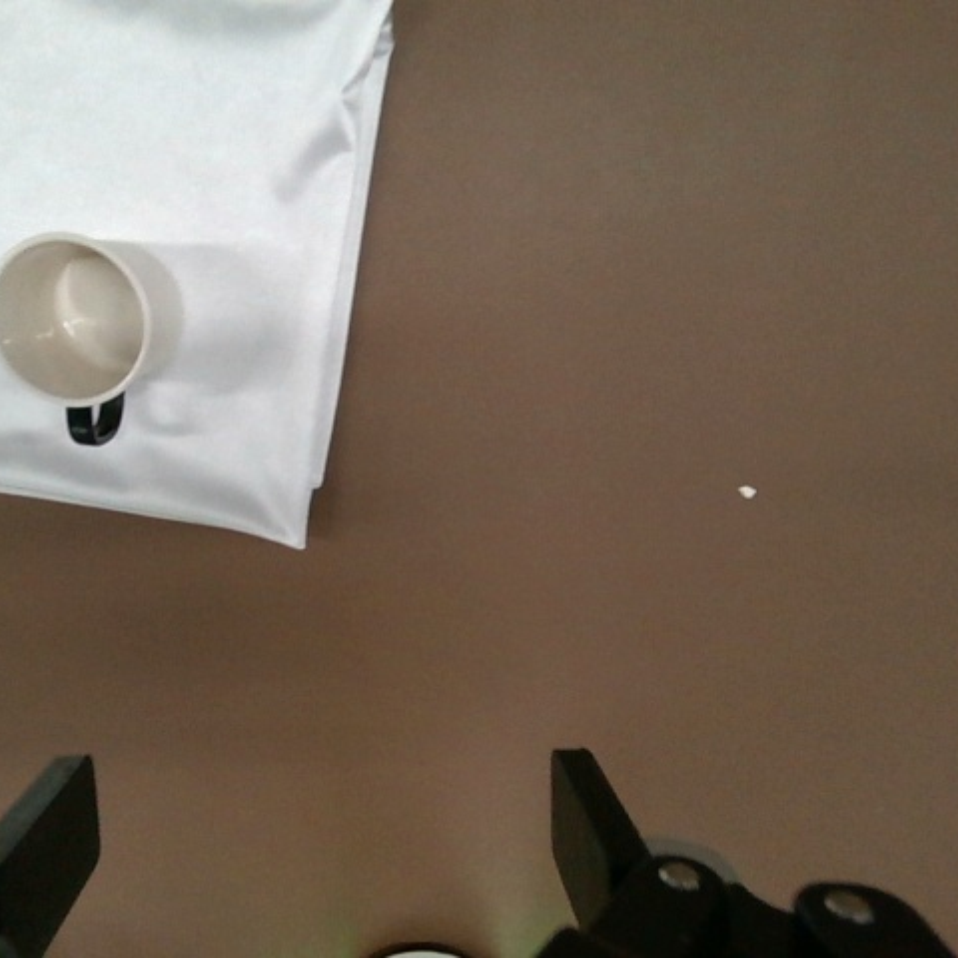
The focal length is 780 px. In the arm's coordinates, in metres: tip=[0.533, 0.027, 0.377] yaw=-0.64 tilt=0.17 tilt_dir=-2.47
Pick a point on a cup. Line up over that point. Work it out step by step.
Cup: pixel (86, 310)
Spot straight below the gripper: (379, 418)
Error right in the image ≈ -0.194 m
Error up in the image ≈ 0.074 m
Image right, in the arm's axes = (cos(yaw), sin(yaw)) = (cos(-0.64), sin(-0.64)) = (0.802, -0.597)
Image up, in the arm's axes = (-sin(yaw), cos(yaw)) = (0.597, 0.802)
Move = error right × image right + error up × image up = -0.194 × (0.802, -0.597) + 0.074 × (0.597, 0.802) = (-0.111, 0.175) m
New position = tip + move = (0.533, 0.027) + (-0.111, 0.175) = (0.422, 0.202) m
Distance to move = √((-0.111)² + 0.175²) = 0.207 m
Lined up already (within 0.02 m)? 0.207 ≥ 0.02, so no
